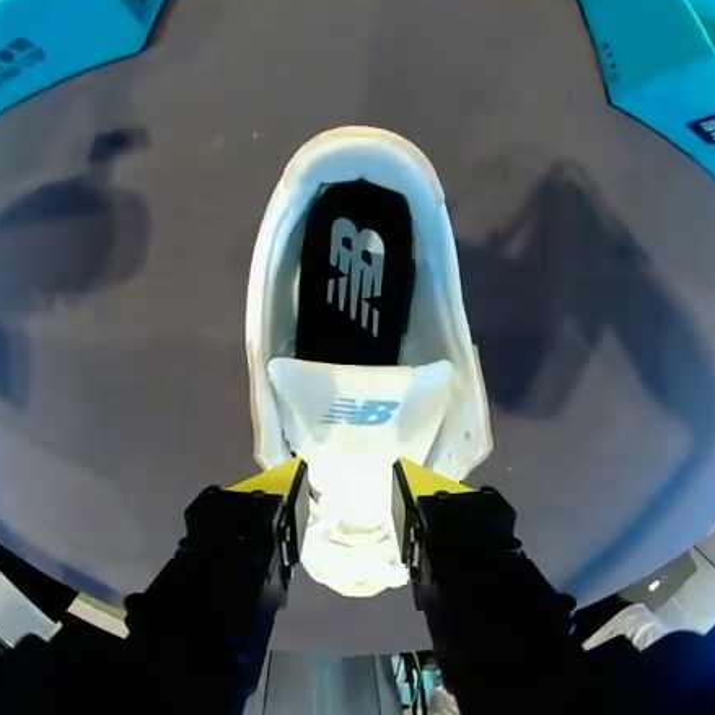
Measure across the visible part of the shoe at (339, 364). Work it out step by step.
Actual size ≈ 8.6 cm
Edge pixels: (250, 383), (470, 338)
Size in pixels = √((470 - 250)² + (383 - 338)²) = 225 px
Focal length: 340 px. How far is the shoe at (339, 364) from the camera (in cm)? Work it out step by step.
Distance = focal length · actual size / size in pixels = 340 · 8.6 / 225 = 13.0 cm
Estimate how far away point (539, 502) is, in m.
0.256
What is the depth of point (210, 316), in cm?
21.4
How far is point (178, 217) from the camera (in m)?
0.200
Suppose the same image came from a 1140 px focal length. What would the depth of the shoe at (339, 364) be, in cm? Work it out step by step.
Distance = focal length · actual size / size in pixels = 1140 · 8.6 / 225 = 43.6 cm
